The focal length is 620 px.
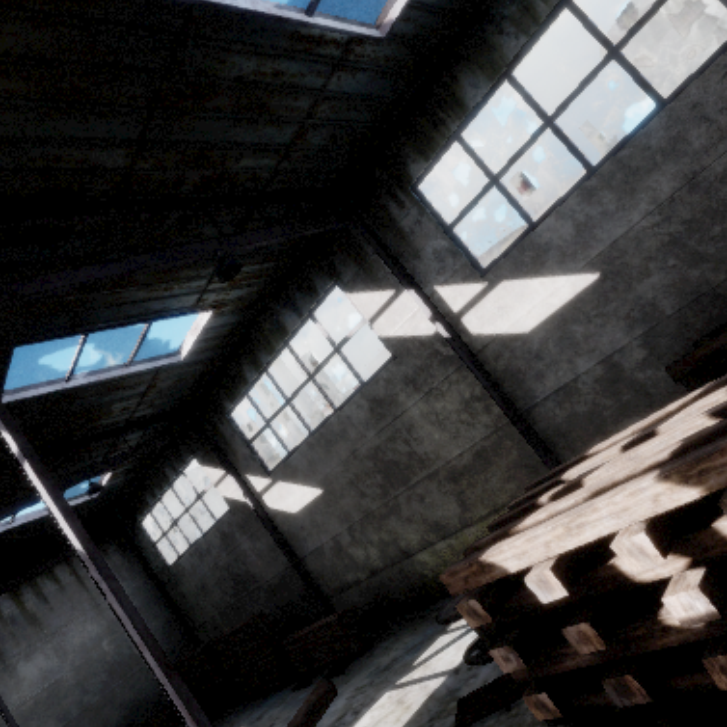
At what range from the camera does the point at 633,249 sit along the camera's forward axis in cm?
999

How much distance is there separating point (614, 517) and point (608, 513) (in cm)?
4

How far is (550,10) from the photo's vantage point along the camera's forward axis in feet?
32.2

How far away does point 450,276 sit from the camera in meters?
11.7

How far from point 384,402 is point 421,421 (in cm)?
91

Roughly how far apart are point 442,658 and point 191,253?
7706 millimetres

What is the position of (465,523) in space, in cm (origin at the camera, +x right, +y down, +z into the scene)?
(206, 338, 1297)

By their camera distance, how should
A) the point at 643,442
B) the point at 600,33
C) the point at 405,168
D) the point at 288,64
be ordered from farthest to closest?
the point at 405,168 > the point at 600,33 > the point at 288,64 > the point at 643,442

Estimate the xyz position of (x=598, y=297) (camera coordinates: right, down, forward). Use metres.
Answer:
(3.53, -0.92, 10.41)

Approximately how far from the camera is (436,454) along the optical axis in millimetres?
12916

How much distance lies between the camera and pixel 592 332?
34.8 feet

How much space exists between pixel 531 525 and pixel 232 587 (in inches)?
619

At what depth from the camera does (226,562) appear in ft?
61.1

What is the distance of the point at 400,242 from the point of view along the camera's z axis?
12.1 metres

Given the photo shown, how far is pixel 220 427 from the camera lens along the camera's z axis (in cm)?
1681

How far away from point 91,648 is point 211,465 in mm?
8330

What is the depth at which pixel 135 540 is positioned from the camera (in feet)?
71.8

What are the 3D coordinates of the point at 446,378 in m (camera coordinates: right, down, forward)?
(1.51, 0.37, 12.31)

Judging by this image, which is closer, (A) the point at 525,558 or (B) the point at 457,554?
(A) the point at 525,558

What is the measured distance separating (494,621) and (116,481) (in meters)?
16.7

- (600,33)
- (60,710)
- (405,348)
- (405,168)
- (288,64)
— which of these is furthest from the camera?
(60,710)

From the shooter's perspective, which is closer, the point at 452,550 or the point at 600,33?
the point at 600,33

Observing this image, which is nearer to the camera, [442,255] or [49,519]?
[442,255]
